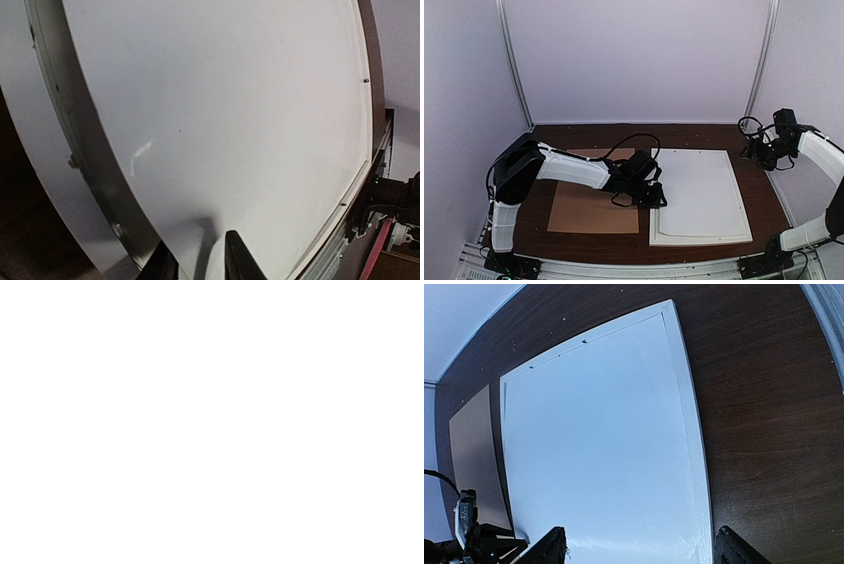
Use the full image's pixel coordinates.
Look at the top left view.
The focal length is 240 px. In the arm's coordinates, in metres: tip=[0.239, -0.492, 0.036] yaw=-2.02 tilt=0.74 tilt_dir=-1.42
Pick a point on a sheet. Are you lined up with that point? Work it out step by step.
Sheet: at (215, 82)
Spot straight below the gripper: (184, 228)
Gap right in the image ~ 0.018 m
Gap up in the image ~ 0.070 m
Image right, in the arm's axes = (cos(yaw), sin(yaw)) = (cos(-2.02), sin(-2.02)) = (-0.434, -0.901)
Image up, in the arm's axes = (-sin(yaw), cos(yaw)) = (0.901, -0.434)
Move = gap right * image right + gap up * image up = 0.018 * (-0.434, -0.901) + 0.070 * (0.901, -0.434) = (0.055, -0.047) m
Target = tip + move = (0.239, -0.492) + (0.055, -0.047) = (0.294, -0.539) m
Length of the move = sqrt(0.055**2 + (-0.047)**2) = 0.072 m
Lined up (within 0.02 m)? 0.072 >= 0.02, so no
